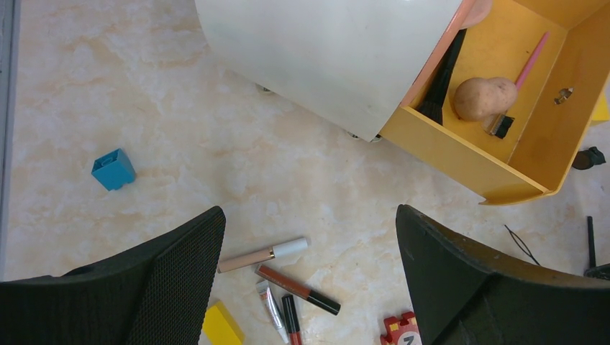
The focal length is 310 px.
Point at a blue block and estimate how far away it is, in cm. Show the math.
Pixel: (113, 169)
Edges: (105, 155), (121, 187)
Apparent size = √((121 - 105)² + (187 - 155)²) = 36 px
True size ≈ 4.3 cm
Distance = focal length · true size / apparent size = 310 · 4.3 / 36 = 37.0 cm
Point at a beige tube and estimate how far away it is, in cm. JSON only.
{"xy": [262, 255], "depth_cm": 34.9}
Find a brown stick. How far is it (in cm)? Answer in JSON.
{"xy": [298, 289], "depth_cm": 34.4}
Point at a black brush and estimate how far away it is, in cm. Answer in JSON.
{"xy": [443, 79], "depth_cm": 28.8}
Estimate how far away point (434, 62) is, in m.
0.191
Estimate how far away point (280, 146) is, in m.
0.384
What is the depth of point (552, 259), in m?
0.377
